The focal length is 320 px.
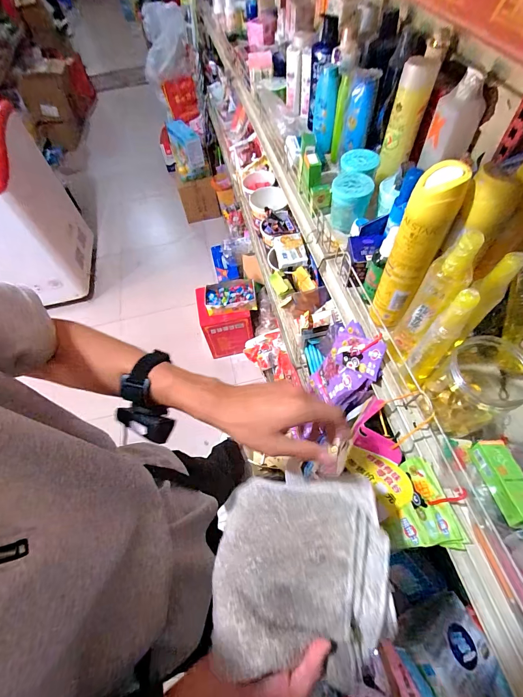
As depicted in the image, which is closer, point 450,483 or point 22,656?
point 22,656

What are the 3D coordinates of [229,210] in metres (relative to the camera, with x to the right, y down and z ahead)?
(-0.193, -0.838, 1.950)

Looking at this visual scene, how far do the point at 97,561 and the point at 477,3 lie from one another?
0.50 meters

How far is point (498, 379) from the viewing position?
45.5cm

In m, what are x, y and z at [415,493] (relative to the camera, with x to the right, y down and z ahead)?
(0.200, 0.188, 0.417)

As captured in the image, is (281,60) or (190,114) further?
(190,114)

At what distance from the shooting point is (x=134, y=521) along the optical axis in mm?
366

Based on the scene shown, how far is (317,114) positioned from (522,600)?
3.003 ft

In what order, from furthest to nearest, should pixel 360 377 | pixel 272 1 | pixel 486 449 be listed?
pixel 272 1 > pixel 360 377 > pixel 486 449

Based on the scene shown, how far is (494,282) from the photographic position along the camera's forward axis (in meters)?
0.36

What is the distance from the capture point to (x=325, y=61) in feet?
2.39

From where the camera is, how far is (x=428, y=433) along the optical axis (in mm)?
424

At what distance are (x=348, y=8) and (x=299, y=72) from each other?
16.8 cm

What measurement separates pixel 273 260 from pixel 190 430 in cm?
87.0

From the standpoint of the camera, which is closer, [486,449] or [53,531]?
[53,531]

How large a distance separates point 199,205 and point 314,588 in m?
2.32

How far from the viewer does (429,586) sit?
600 millimetres

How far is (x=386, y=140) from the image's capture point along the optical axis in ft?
2.11

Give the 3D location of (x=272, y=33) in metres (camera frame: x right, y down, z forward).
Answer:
(0.039, -1.150, 1.172)

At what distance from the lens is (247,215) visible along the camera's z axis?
132.5cm

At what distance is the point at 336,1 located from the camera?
800 millimetres

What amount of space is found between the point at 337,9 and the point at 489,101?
563 millimetres

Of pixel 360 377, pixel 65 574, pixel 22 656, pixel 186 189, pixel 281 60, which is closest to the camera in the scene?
pixel 22 656
